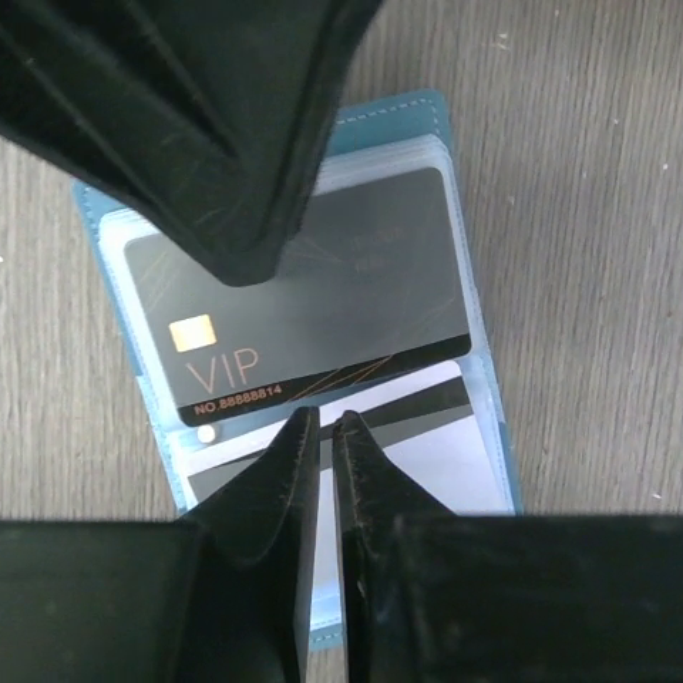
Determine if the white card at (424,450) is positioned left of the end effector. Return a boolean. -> False
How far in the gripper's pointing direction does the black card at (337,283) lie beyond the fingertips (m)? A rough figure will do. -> 0.04 m ahead.
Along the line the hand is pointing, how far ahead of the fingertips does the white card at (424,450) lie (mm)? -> About 11 mm.
